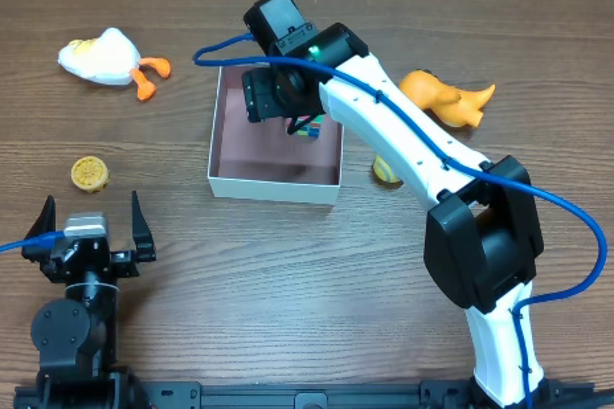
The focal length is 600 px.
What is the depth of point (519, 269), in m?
0.55
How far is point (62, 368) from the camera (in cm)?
57.5
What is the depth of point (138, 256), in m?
0.74
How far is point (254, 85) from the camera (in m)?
0.77
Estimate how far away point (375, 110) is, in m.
0.56
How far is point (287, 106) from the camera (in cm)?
76.0
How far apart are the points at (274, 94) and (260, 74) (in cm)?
3.5
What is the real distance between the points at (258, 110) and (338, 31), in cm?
19.2
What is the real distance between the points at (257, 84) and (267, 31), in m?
0.11
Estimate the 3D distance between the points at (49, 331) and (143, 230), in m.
0.16
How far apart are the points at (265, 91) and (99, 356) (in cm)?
36.8
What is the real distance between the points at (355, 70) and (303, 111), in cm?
20.7
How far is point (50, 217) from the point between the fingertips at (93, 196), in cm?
5.5
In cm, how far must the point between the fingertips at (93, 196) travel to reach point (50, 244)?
7.6
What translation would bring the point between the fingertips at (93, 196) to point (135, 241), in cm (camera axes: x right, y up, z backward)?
6.4, -5.1, 4.0
